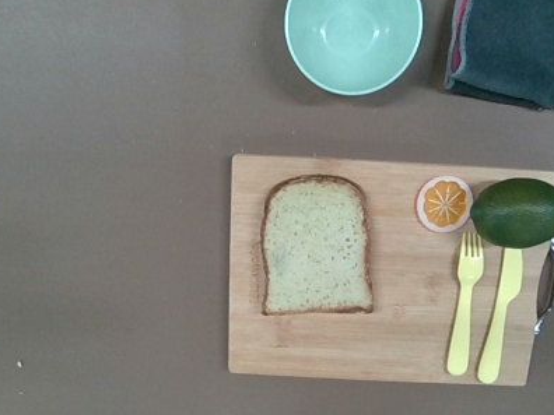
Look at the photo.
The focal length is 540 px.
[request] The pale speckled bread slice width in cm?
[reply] ~11.1 centimetres
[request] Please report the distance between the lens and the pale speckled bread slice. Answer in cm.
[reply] ~55.9 centimetres
